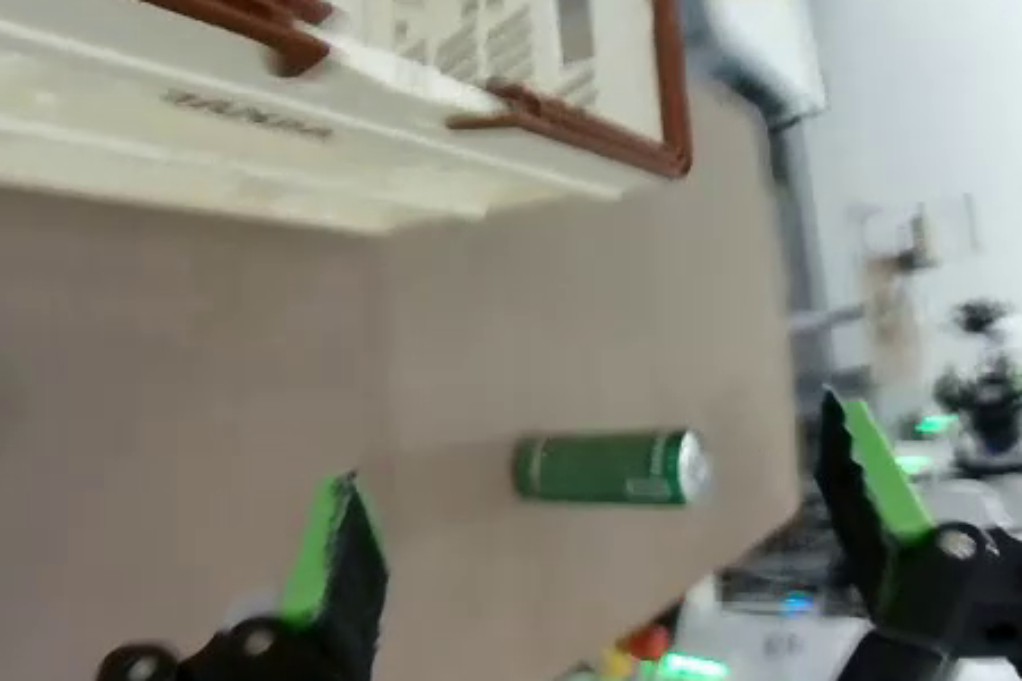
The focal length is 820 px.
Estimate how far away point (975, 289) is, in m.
3.224
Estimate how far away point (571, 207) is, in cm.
69.0
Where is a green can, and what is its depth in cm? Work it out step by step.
Location: (598, 468)
Edges: (612, 434), (612, 502)
Size in the image = 502 - 434 = 68 px
Physical size ≈ 4.5 cm
Depth = focal length * physical size / size in the image = 820 * 4.5 / 68 = 54.3 cm
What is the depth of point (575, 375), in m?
0.663
